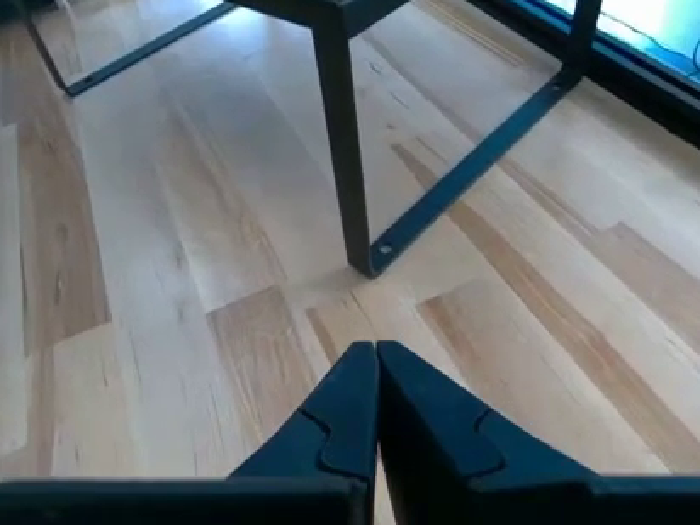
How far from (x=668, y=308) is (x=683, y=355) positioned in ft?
0.078

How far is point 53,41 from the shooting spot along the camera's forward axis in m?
0.499

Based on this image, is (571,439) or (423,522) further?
(571,439)

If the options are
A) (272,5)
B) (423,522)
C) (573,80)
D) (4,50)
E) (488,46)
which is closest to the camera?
(423,522)

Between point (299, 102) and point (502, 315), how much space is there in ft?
0.707

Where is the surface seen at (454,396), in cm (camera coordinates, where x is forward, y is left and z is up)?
(7.9, -1.5, -1.9)

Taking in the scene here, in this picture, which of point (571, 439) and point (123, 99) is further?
point (123, 99)

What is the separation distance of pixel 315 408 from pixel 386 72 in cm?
35.8

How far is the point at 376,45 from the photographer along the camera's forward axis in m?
0.422

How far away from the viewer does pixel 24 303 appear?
28.5 cm

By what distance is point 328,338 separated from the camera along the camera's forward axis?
250mm

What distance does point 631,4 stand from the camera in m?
2.098

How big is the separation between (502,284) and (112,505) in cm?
24.2

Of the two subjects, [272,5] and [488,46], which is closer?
[272,5]

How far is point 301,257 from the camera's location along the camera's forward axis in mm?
285

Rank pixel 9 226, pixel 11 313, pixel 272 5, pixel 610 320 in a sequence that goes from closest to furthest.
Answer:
pixel 272 5, pixel 610 320, pixel 11 313, pixel 9 226

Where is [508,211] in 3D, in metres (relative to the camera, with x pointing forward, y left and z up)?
(0.290, -0.082, 0.026)

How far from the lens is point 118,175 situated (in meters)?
0.350

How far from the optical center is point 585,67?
358mm

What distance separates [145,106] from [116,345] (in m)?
0.214

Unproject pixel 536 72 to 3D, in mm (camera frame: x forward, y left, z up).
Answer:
(373, -124, 127)

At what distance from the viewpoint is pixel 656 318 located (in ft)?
0.785

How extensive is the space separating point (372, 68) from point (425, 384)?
35.4 cm
